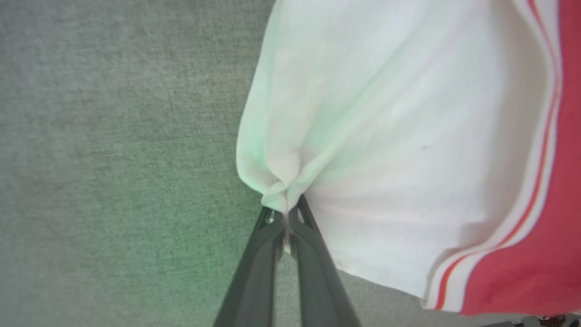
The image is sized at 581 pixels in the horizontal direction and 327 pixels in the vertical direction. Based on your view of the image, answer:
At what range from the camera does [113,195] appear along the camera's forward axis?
0.297 ft

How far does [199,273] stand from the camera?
0.351 ft

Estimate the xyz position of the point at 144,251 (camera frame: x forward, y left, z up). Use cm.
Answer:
(10.0, 6.6, -4.3)

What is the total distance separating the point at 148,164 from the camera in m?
0.089

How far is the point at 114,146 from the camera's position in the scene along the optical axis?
3.35 inches

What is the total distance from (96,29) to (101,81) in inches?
0.68

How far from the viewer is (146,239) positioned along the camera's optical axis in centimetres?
9.8

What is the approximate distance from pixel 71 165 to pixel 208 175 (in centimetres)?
5.4

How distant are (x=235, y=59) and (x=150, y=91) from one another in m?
0.034

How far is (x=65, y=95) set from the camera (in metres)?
0.078

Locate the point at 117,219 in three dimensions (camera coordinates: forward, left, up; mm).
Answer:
(94, 74, -27)

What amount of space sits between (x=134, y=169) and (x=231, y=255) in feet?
0.187

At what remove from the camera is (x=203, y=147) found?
0.089m

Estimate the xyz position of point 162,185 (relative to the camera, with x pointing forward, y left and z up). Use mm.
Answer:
(92, 52, -12)

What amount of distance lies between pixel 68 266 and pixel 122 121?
0.255 feet

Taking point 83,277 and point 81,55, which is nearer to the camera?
point 81,55

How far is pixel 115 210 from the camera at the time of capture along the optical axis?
9.3cm

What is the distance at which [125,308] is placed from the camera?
0.109m

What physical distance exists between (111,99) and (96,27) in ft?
0.081
